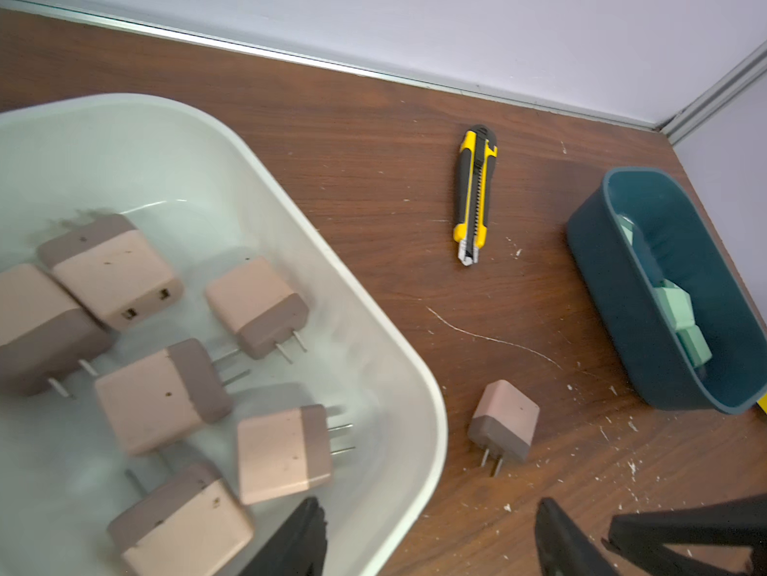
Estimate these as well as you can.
Which direction, right or left, would you tug the loose pink plug to get it farther from the middle of the image?
A: left
B: right
Answer: B
Suppose a toy car drives from the loose pink plug straight to the photo's left side. Does it have to cross the middle of the photo?
A: no
B: yes
Answer: B
